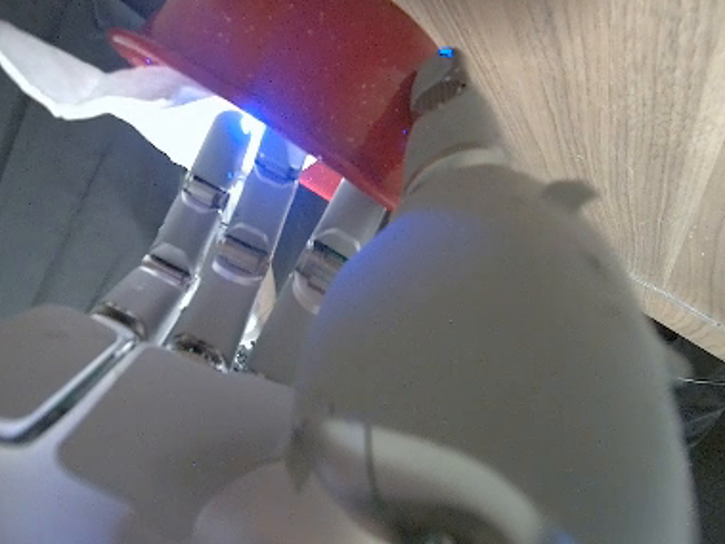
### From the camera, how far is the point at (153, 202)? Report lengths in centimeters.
66.5 centimeters

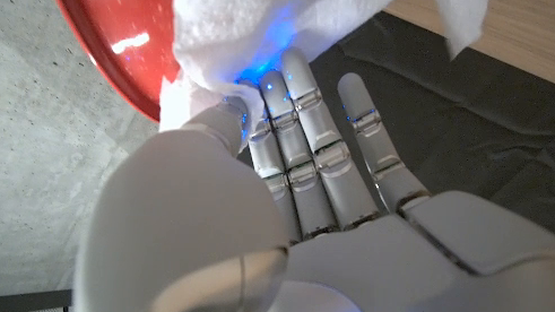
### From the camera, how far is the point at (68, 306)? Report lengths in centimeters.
111.9 centimeters

